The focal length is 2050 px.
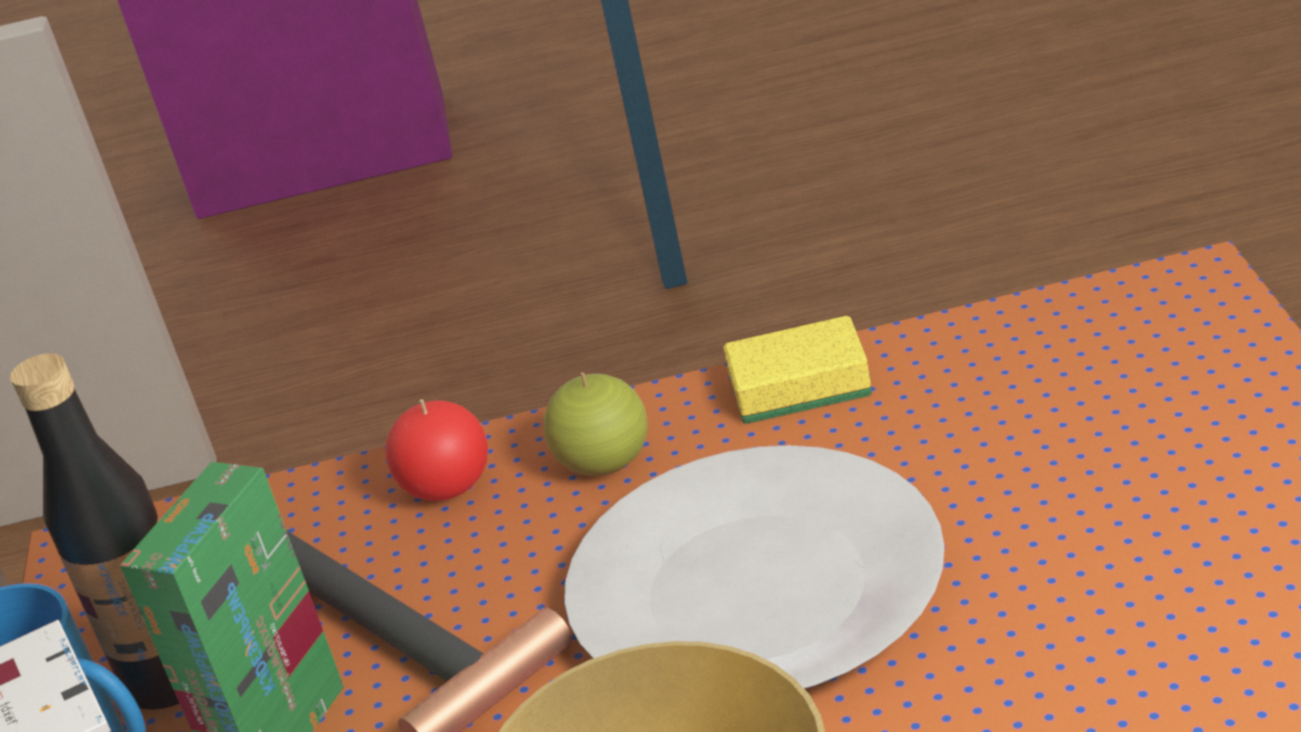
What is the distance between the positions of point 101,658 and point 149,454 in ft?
5.519

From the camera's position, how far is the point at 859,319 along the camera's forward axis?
9.768 ft

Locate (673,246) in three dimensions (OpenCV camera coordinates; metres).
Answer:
(0.034, -0.180, 3.097)

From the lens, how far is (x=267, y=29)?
3444 mm

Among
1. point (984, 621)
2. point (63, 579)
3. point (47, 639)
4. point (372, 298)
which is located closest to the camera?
point (47, 639)

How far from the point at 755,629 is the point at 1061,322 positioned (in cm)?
34.5

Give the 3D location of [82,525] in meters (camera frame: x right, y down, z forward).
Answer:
(-0.319, 0.089, 1.151)

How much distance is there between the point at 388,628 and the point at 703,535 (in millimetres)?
200

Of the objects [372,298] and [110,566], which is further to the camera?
[372,298]

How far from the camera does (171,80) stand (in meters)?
3.468

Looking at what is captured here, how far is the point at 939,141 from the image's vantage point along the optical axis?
335.5cm

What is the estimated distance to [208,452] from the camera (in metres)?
2.939

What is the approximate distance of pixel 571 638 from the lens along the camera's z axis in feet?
3.921

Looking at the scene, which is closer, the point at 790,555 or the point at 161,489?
the point at 790,555

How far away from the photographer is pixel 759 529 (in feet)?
4.119

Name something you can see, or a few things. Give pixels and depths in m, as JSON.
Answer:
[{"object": "hammer", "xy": [436, 645], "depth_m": 1.192}, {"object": "box", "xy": [233, 609], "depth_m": 1.108}]

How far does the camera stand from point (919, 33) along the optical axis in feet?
12.092

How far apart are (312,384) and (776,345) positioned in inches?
72.41
